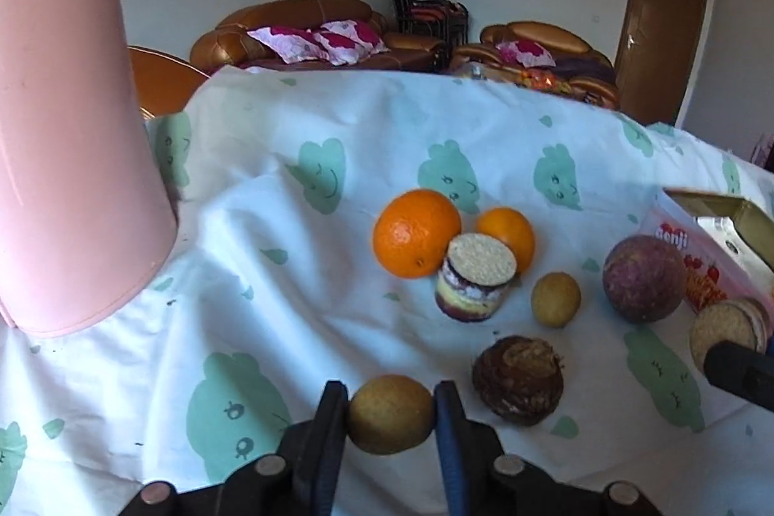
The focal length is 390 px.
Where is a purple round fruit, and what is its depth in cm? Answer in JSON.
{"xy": [643, 270], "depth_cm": 16.6}
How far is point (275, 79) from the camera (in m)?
0.24
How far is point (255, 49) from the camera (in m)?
1.86
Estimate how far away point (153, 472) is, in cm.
11.3
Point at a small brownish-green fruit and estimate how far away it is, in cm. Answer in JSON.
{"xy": [392, 415], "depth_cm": 10.4}
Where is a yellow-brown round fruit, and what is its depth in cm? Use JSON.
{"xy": [555, 299], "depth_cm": 17.5}
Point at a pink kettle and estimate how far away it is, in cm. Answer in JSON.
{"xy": [91, 222], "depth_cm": 14.8}
